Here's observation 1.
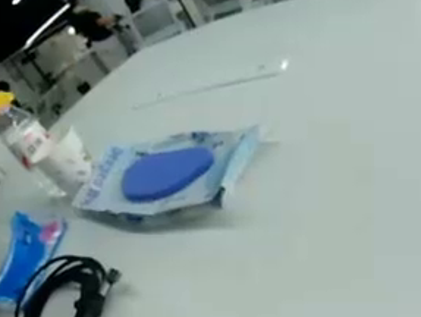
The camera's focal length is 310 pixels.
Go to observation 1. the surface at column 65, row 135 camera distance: 369 millimetres
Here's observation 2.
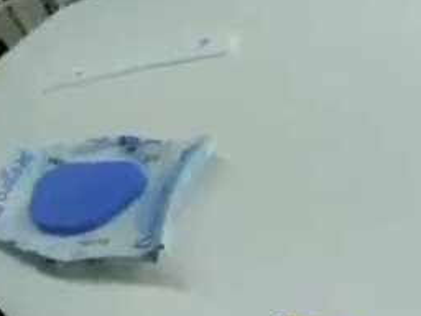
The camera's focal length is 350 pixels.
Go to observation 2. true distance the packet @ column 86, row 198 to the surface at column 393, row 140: 226 millimetres
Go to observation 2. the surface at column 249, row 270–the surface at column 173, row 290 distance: 44 millimetres
